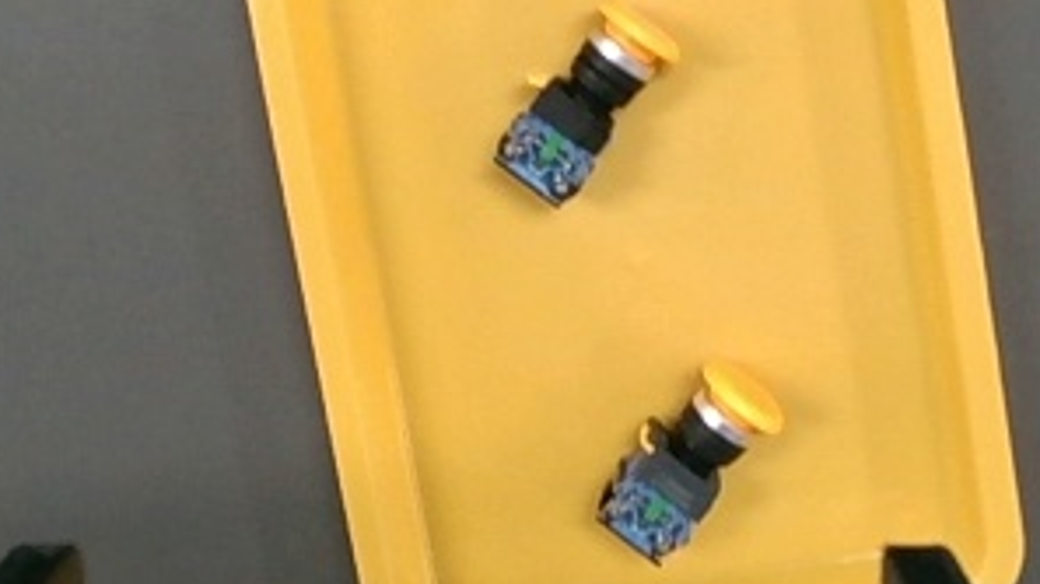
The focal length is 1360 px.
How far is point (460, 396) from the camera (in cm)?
56.8
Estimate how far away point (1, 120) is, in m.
0.575
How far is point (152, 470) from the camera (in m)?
0.584
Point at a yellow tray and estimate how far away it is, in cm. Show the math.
Position in the image: (772, 218)
Endpoints: (308, 309), (971, 198)
Size in the image = sqrt((971 - 308)^2 + (309 - 198)^2) = 672 px
Real size: about 26.3 cm
Distance from the camera = focal length * real size / size in the image = 1360 * 26.3 / 672 = 53.2 cm
